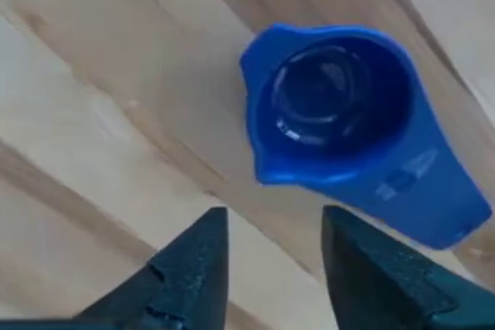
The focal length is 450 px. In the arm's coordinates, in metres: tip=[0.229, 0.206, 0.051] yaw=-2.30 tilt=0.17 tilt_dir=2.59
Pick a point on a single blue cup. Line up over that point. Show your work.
Single blue cup: pixel (335, 112)
Spot straight below the gripper: (266, 140)
Offset right in the picture ≈ 0.026 m
Offset up in the picture ≈ 0.001 m
Picture right, in the arm's axes = (cos(yaw), sin(yaw)) = (cos(-2.30), sin(-2.30)) = (-0.666, -0.746)
Picture up, in the arm's axes = (-sin(yaw), cos(yaw)) = (0.746, -0.666)
Move = offset right × picture right + offset up × picture up = 0.026 × (-0.666, -0.746) + 0.001 × (0.746, -0.666) = (-0.017, -0.020) m
Target = tip + move = (0.229, 0.206) + (-0.017, -0.020) = (0.212, 0.186) m
Length of the move = √((-0.017)² + (-0.020)²) = 0.026 m
Lined up before the move (within 0.02 m)? 0.026 ≥ 0.02, so no
